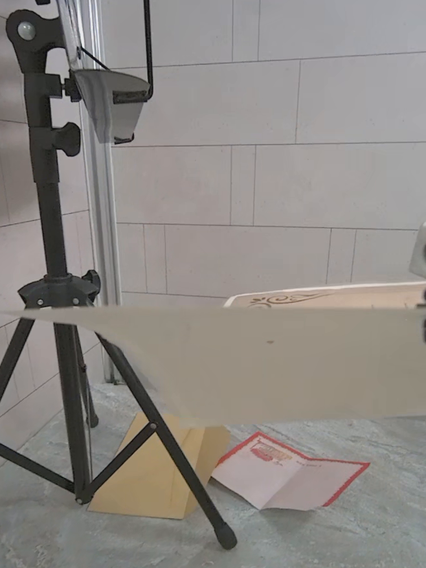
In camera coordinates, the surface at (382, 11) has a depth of 634mm.
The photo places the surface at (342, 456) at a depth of 607mm.
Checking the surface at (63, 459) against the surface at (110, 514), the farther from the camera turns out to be the surface at (63, 459).
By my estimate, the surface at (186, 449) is 609mm from the camera.
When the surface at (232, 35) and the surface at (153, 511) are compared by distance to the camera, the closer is the surface at (153, 511).
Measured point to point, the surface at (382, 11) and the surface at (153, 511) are 719mm apart.
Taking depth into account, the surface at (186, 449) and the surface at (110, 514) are 144mm apart.
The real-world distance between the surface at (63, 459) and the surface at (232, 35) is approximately 663mm.
